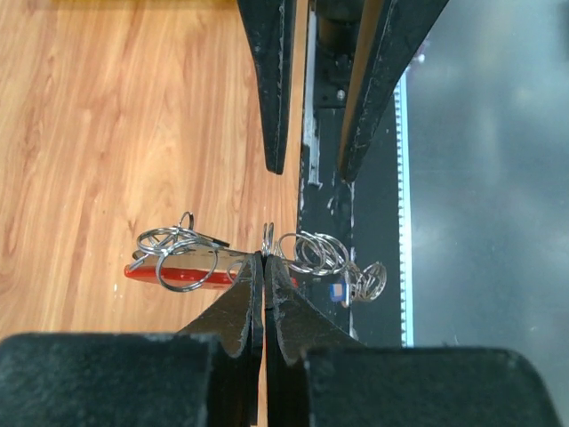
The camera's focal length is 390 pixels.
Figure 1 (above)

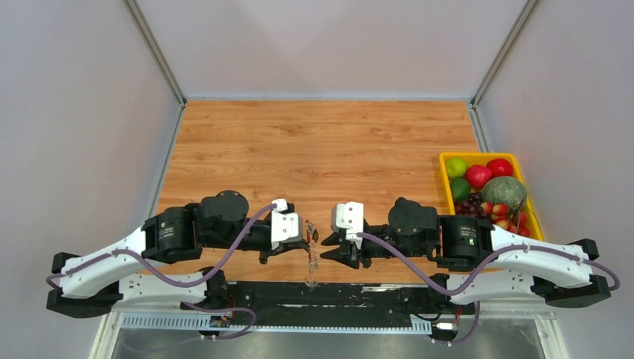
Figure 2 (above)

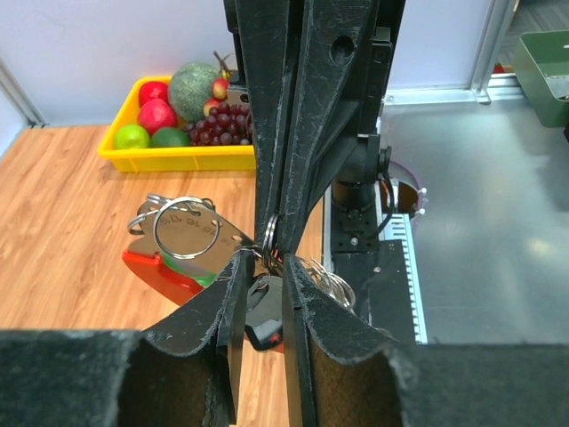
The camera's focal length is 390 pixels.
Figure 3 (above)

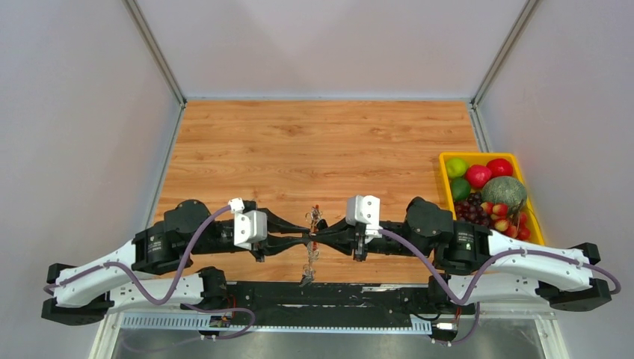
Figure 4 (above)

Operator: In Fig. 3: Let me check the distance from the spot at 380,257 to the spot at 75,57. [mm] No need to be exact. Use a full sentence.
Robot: A string stretched from the spot at 380,257 to the spot at 75,57 would measure 754 millimeters.
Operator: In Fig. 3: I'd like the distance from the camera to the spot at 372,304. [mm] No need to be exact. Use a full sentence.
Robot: Seen from the camera, the spot at 372,304 lies at a depth of 513 millimeters.
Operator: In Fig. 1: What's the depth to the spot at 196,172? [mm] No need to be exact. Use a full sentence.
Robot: From the lens, the spot at 196,172 is about 484 millimeters away.
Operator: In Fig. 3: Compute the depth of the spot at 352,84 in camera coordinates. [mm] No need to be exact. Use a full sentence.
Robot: The camera is separated from the spot at 352,84 by 165 millimeters.
